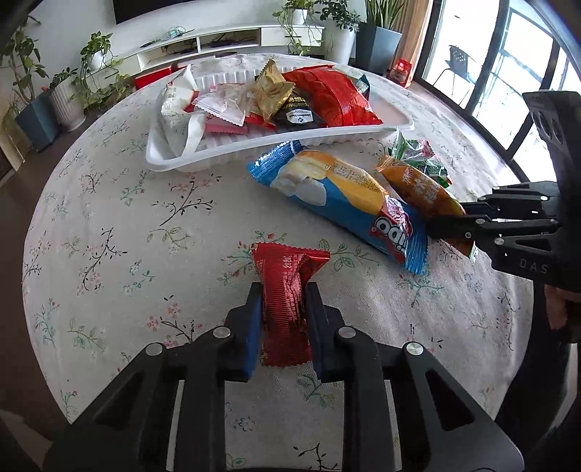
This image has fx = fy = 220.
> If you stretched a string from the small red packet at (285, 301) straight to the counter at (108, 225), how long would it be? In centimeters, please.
16.5 centimetres.
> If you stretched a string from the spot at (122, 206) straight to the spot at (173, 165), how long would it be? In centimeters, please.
7.1 centimetres.
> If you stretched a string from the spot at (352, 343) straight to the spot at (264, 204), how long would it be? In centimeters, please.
12.1 centimetres.
